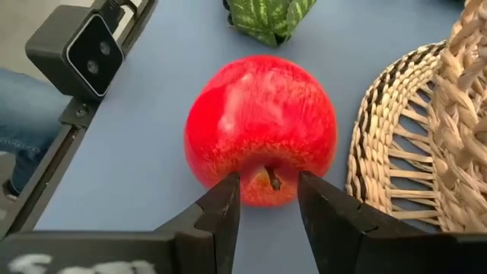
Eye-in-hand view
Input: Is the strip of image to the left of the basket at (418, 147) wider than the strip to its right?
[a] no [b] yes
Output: [b]
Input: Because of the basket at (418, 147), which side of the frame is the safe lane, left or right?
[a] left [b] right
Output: [a]
